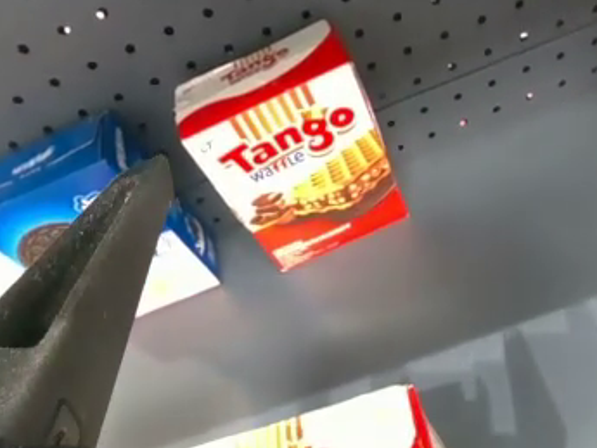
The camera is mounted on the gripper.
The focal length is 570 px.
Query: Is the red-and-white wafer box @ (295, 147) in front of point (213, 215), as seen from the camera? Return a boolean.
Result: true
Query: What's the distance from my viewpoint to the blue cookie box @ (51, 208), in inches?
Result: around 13.6 in
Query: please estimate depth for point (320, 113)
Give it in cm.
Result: around 32.2 cm
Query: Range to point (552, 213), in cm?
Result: around 35.3 cm
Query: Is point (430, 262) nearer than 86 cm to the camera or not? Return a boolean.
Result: true
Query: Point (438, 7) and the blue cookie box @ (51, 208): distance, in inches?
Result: around 10.4 in
